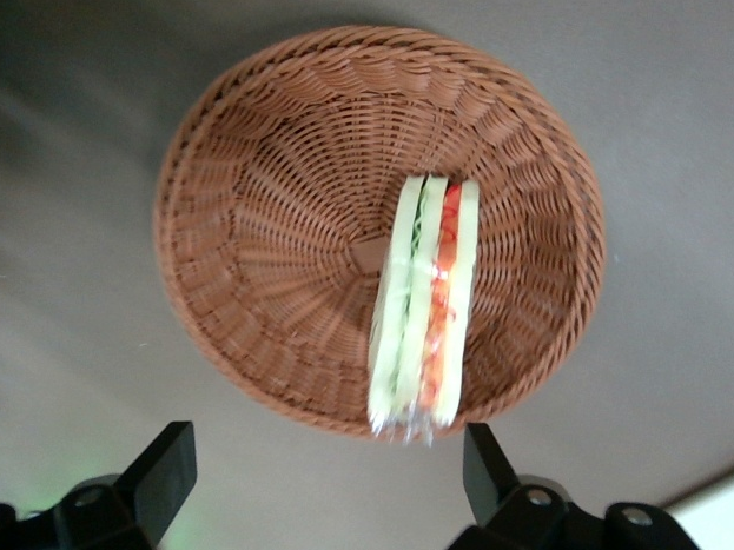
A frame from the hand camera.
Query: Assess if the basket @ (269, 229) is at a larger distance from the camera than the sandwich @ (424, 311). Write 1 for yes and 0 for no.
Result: 1
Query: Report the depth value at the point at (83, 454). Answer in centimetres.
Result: In this image, the depth of the point at (83, 454) is roughly 51 centimetres.
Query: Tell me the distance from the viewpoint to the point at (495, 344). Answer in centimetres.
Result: From the lens, the point at (495, 344) is about 35 centimetres away.
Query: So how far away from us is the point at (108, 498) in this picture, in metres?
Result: The point at (108, 498) has a depth from the camera of 0.10 metres.
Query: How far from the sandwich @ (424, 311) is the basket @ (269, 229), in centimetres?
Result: The segment joining the basket @ (269, 229) and the sandwich @ (424, 311) has a length of 14 centimetres.
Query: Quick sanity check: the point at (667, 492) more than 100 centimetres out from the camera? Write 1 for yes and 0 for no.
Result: 0
